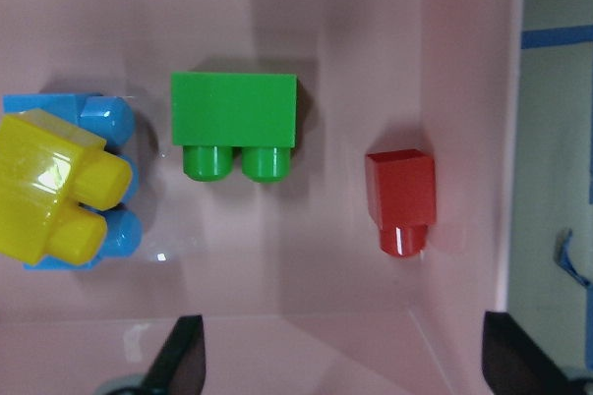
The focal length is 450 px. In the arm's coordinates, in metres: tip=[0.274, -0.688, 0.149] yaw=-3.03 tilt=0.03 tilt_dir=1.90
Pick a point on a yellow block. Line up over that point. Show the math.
Yellow block: pixel (52, 166)
Spot straight below the gripper: (325, 224)
Offset right in the picture: about -0.133 m
Offset up in the picture: about 0.050 m
Picture right, in the arm's axes = (cos(yaw), sin(yaw)) = (cos(-3.03), sin(-3.03)) = (-0.994, -0.111)
Picture up, in the arm's axes = (-sin(yaw), cos(yaw)) = (0.111, -0.994)
Move = offset right * picture right + offset up * picture up = -0.133 * (-0.994, -0.111) + 0.050 * (0.111, -0.994) = (0.138, -0.035) m
Target = tip + move = (0.274, -0.688) + (0.138, -0.035) = (0.412, -0.723) m
Length of the move = sqrt(0.138^2 + (-0.035)^2) = 0.142 m
Lined up before moving (within 0.02 m)? 0.142 >= 0.02, so no
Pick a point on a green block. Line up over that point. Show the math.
Green block: pixel (222, 112)
Spot straight below the gripper: (325, 224)
Offset right in the picture: about -0.055 m
Offset up in the picture: about 0.075 m
Picture right, in the arm's axes = (cos(yaw), sin(yaw)) = (cos(-3.03), sin(-3.03)) = (-0.994, -0.111)
Picture up, in the arm's axes = (-sin(yaw), cos(yaw)) = (0.111, -0.994)
Move = offset right * picture right + offset up * picture up = -0.055 * (-0.994, -0.111) + 0.075 * (0.111, -0.994) = (0.063, -0.068) m
Target = tip + move = (0.274, -0.688) + (0.063, -0.068) = (0.337, -0.756) m
Length of the move = sqrt(0.063^2 + (-0.068)^2) = 0.093 m
Lined up before moving (within 0.02 m)? 0.093 >= 0.02, so no
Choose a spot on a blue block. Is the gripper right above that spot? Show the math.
Blue block: pixel (106, 117)
Spot straight below the gripper: (325, 224)
Offset right in the picture: about -0.118 m
Offset up in the picture: about 0.073 m
Picture right, in the arm's axes = (cos(yaw), sin(yaw)) = (cos(-3.03), sin(-3.03)) = (-0.994, -0.111)
Picture up, in the arm's axes = (-sin(yaw), cos(yaw)) = (0.111, -0.994)
Move = offset right * picture right + offset up * picture up = -0.118 * (-0.994, -0.111) + 0.073 * (0.111, -0.994) = (0.125, -0.059) m
Target = tip + move = (0.274, -0.688) + (0.125, -0.059) = (0.399, -0.747) m
Length of the move = sqrt(0.125^2 + (-0.059)^2) = 0.138 m
Lined up (within 0.02 m)? 0.138 >= 0.02, so no
